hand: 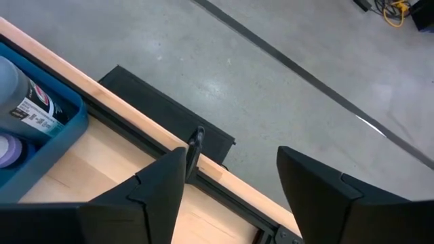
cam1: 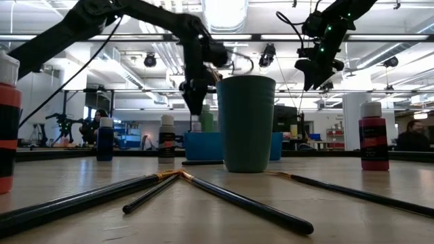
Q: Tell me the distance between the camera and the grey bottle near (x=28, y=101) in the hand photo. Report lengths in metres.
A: 0.19 m
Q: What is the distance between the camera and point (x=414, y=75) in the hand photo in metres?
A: 1.82 m
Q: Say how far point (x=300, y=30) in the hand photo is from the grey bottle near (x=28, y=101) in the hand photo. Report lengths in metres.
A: 1.79 m
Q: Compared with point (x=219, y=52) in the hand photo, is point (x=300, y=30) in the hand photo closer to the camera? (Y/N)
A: N
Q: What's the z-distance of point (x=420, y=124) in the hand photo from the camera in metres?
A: 1.66 m
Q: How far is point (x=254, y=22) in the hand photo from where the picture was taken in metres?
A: 1.57 m
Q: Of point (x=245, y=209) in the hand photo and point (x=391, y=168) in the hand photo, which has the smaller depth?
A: Point (x=245, y=209) in the hand photo
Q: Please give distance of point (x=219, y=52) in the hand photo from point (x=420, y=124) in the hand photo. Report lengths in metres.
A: 1.61 m
